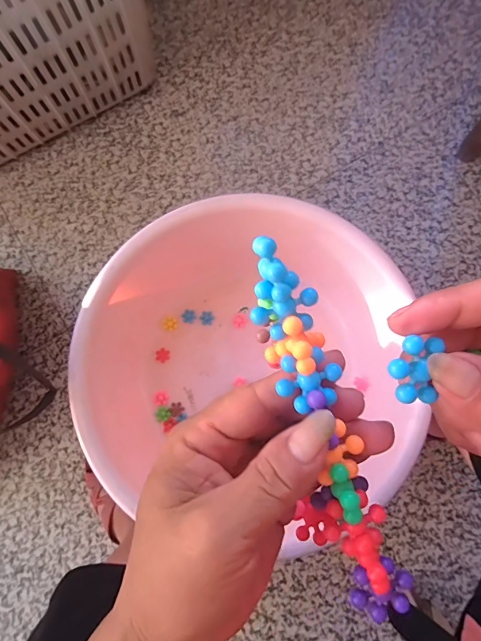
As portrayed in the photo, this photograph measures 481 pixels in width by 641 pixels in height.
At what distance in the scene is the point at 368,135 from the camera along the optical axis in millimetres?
771

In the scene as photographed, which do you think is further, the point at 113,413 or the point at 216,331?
the point at 216,331

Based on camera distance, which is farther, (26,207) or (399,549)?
(26,207)

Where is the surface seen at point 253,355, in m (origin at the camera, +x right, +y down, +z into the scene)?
(0.025, 0.067, 0.732)

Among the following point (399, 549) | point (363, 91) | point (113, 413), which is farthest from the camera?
point (363, 91)

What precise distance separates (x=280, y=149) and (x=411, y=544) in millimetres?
756

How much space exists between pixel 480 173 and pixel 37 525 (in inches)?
41.00

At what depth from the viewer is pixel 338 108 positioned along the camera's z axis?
2.572 ft

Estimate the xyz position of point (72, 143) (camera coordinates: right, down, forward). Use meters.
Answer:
(-0.344, -0.362, 0.778)

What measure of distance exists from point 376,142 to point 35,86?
626 millimetres

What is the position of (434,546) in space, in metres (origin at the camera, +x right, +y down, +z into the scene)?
(0.319, 0.373, 0.628)

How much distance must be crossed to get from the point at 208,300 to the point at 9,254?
1.321ft

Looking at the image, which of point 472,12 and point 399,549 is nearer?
point 399,549

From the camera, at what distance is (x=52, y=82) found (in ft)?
2.101

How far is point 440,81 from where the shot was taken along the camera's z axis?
794 millimetres

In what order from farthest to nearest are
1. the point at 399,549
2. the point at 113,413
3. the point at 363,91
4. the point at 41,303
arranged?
1. the point at 363,91
2. the point at 41,303
3. the point at 399,549
4. the point at 113,413

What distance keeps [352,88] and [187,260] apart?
0.528m

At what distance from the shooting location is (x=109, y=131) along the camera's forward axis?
2.564ft

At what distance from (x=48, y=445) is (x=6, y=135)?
56.1cm

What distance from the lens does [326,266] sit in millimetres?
629

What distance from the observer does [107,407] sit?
1.791ft

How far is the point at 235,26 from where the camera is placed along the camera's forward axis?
82.9 cm

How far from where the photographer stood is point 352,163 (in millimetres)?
759
